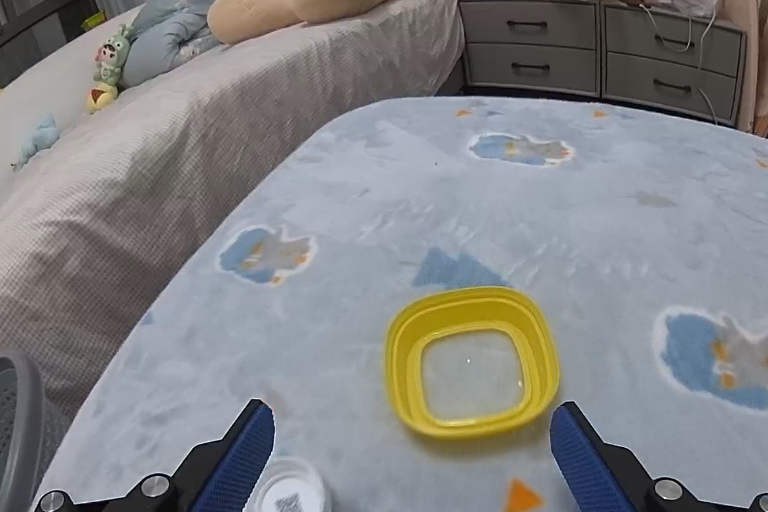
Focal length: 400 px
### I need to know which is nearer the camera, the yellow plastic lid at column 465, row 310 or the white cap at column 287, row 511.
It looks like the white cap is nearer.

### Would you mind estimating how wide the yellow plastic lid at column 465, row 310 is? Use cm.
Probably around 7.5 centimeters.

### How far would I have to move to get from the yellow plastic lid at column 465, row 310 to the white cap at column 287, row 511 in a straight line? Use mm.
About 124 millimeters, straight-line.

